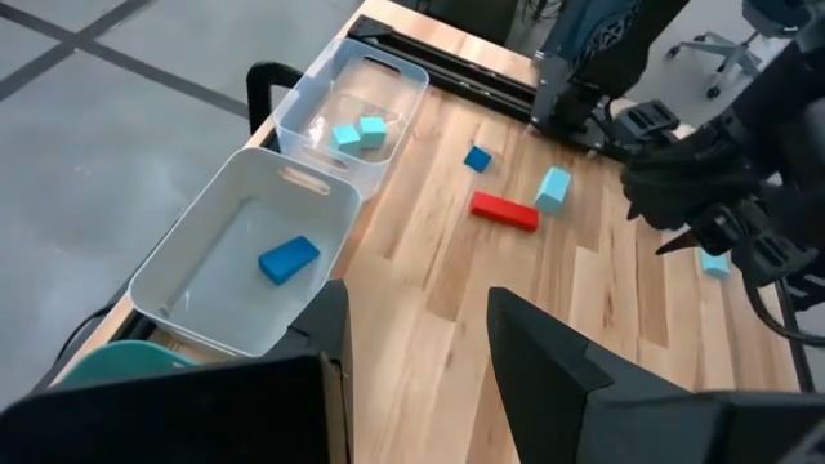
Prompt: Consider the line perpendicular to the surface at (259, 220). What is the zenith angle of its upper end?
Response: Approximately 2°

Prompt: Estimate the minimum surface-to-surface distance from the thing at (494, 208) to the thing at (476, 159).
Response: Approximately 0.05 m

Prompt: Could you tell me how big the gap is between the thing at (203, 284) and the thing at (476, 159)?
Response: Approximately 0.21 m

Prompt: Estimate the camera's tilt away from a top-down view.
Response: Approximately 35°

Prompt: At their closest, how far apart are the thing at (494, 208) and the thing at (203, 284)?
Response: Approximately 0.16 m

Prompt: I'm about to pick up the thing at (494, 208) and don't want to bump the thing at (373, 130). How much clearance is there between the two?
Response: Approximately 0.14 m

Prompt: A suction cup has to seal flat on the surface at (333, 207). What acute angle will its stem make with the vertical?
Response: Approximately 78°

